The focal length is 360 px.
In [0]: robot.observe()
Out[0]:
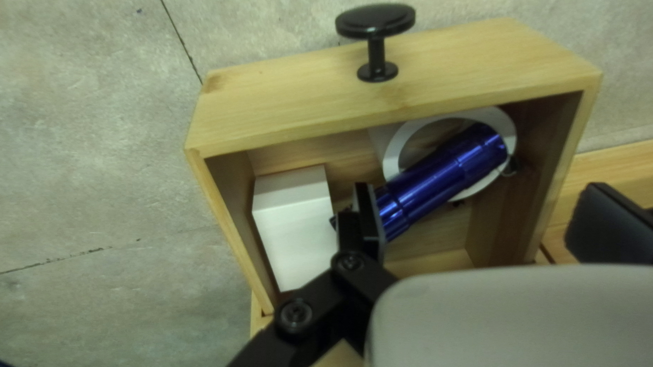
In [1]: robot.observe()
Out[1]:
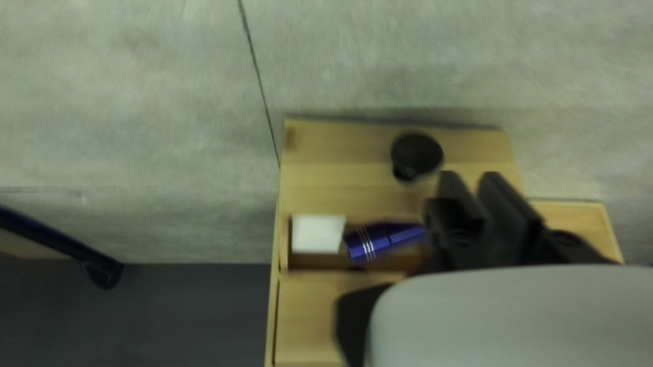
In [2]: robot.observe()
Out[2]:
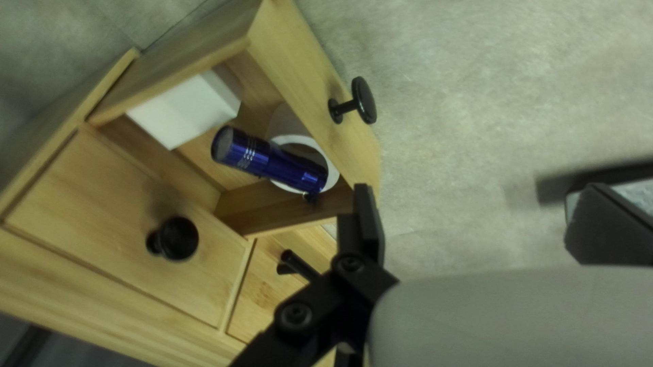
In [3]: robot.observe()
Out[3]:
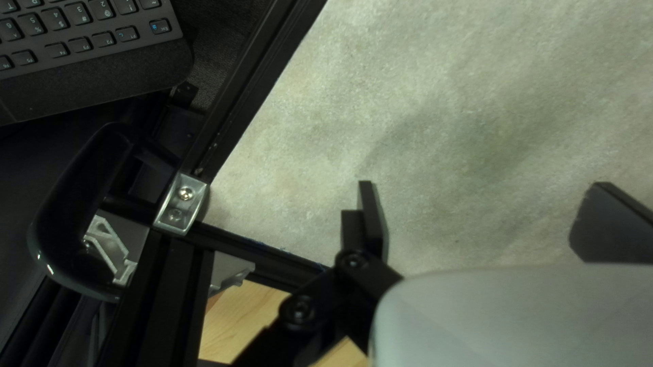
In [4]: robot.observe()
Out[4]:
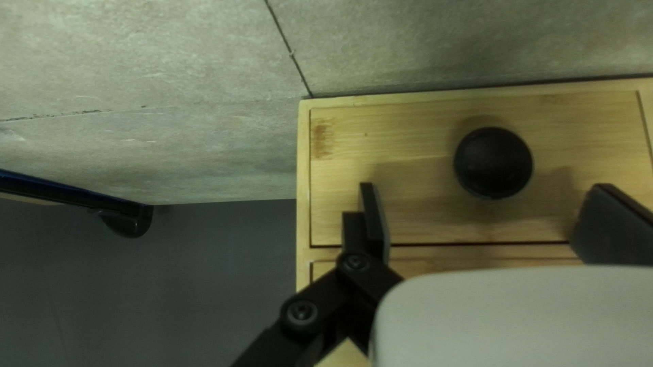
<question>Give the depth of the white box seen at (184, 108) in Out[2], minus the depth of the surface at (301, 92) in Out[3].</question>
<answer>40 mm.</answer>
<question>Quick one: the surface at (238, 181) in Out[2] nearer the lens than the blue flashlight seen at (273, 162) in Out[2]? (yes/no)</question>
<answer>No.</answer>
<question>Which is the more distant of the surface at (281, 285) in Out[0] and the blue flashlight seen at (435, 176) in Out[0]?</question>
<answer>The surface at (281, 285) in Out[0].</answer>
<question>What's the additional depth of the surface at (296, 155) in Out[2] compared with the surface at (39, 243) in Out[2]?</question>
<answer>~72 mm.</answer>
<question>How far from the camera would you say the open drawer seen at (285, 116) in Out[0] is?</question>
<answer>~137 mm.</answer>
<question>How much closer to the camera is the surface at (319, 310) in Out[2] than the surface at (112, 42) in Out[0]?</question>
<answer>77 mm.</answer>
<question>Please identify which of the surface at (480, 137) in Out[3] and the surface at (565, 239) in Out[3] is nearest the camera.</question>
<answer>The surface at (480, 137) in Out[3].</answer>
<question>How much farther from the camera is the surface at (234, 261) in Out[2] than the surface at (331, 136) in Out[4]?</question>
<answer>122 mm.</answer>
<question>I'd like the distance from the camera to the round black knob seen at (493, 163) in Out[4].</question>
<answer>~157 mm.</answer>
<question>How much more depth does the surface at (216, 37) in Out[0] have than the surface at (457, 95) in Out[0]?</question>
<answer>~47 mm.</answer>
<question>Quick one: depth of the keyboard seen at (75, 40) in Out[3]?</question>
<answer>~303 mm.</answer>
